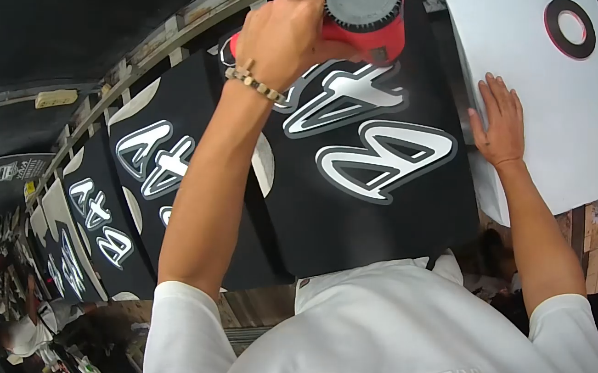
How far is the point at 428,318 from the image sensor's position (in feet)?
0.921

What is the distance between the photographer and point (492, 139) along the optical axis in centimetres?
38.9

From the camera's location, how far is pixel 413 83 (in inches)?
17.83

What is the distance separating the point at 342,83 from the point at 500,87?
0.290 metres

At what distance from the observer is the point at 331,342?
11.40 inches

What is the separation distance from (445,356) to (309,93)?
46.9cm

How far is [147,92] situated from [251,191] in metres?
0.382

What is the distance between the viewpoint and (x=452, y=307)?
28.9 centimetres

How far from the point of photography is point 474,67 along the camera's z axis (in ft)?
1.331

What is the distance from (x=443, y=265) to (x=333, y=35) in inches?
18.74

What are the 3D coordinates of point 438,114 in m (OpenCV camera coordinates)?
(0.244, -0.132, 0.450)

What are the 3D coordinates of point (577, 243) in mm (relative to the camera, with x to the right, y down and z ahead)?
(1504, 314, 964)

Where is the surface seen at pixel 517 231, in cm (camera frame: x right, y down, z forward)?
(30.7, 6.4, 31.1)

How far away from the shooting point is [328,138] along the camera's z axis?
525 millimetres

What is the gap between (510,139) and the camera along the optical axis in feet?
1.230

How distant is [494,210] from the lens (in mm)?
475

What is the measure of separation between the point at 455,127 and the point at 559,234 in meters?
0.273
